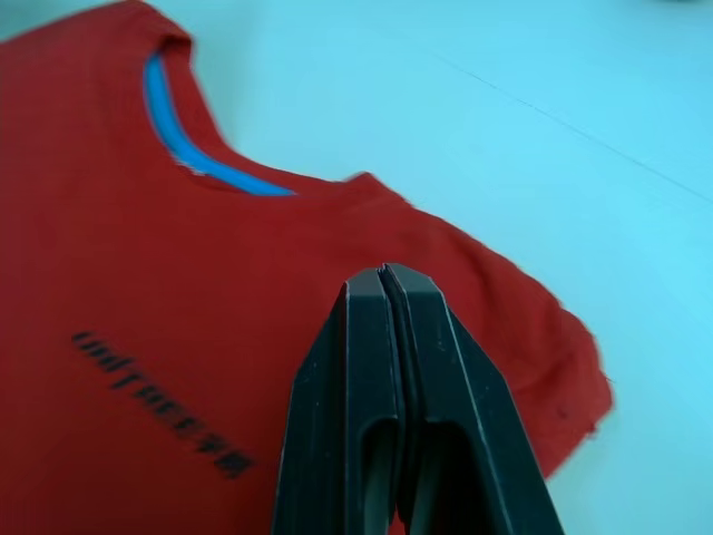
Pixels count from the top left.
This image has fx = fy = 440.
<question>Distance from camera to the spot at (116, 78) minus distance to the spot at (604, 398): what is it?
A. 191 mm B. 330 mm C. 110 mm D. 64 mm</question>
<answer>D</answer>
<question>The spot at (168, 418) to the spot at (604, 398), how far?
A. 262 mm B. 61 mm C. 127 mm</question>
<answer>C</answer>
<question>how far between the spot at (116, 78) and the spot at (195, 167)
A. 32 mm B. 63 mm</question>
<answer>B</answer>
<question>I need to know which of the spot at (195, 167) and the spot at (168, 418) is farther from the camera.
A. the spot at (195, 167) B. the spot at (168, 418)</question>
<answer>A</answer>
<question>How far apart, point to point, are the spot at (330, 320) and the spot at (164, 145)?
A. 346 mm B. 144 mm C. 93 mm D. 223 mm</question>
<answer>B</answer>
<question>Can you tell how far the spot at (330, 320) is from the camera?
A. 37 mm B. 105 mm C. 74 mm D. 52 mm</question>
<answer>C</answer>
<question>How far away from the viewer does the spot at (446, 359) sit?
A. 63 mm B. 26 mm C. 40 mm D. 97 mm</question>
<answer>A</answer>
